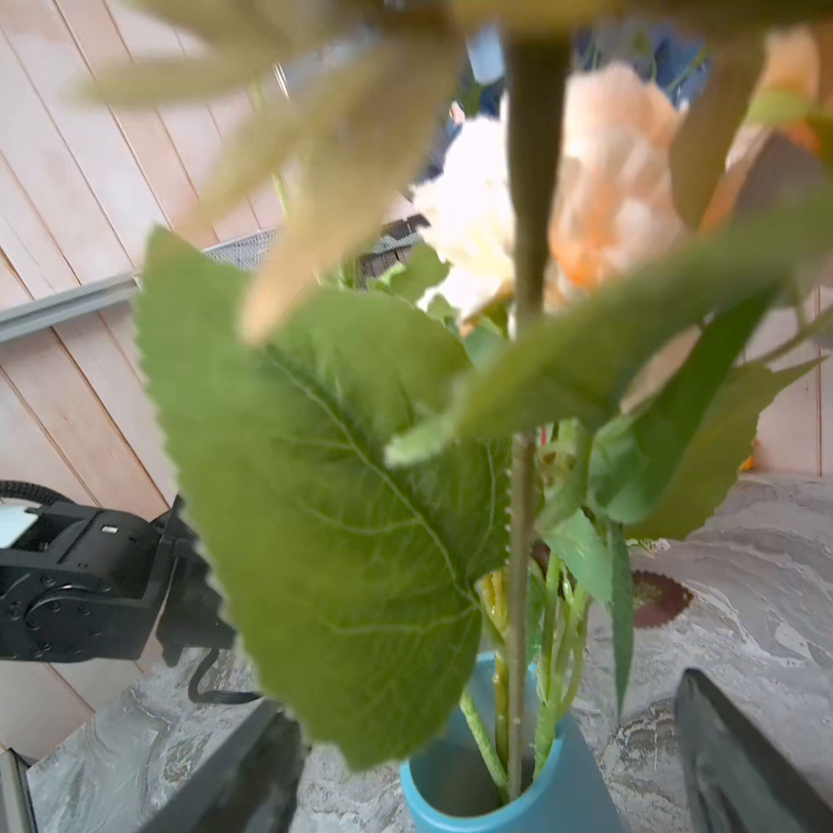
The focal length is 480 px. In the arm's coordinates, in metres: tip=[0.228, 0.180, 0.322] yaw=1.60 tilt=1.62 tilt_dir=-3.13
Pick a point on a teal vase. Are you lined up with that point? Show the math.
Teal vase: at (504, 821)
Going straight down, the gripper lands: below the image
Error right in the image ≈ -0.022 m
Error up in the image ≈ 0.032 m
Image right, in the arm's axes = (cos(yaw), sin(yaw)) = (cos(1.60), sin(1.60)) = (-0.029, 1.000)
Image up, in the arm's axes = (-sin(yaw), cos(yaw)) = (-1.000, -0.029)
Move = error right * image right + error up * image up = -0.022 * (-0.029, 1.000) + 0.032 * (-1.000, -0.029) = (-0.031, -0.023) m
Target = tip + move = (0.228, 0.180) + (-0.031, -0.023) = (0.197, 0.157) m
Distance to move = sqrt((-0.031)^2 + (-0.023)^2) = 0.039 m
Lined up (within 0.02 m)? 0.039 >= 0.02, so no
